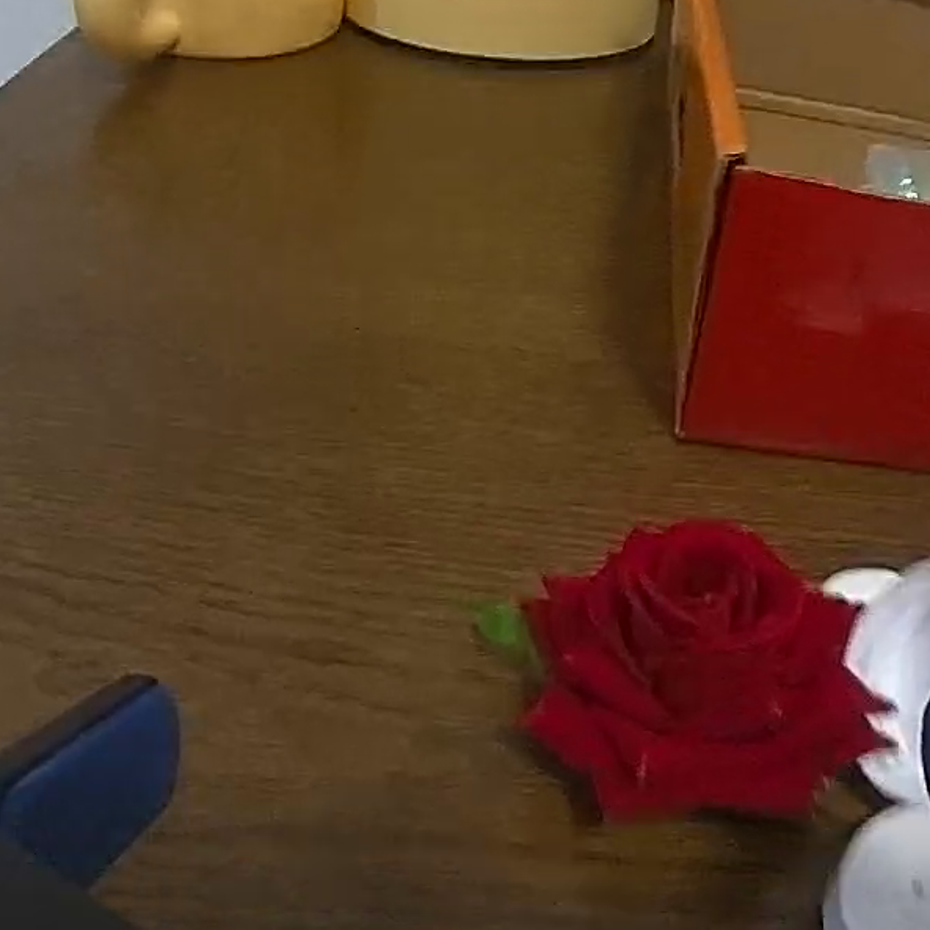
Horizontally in the image, the rose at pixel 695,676 is, relative to the box at pixel 842,322, to the left.
The way the box at pixel 842,322 must go, vertically in the frame, to land at the rose is down.
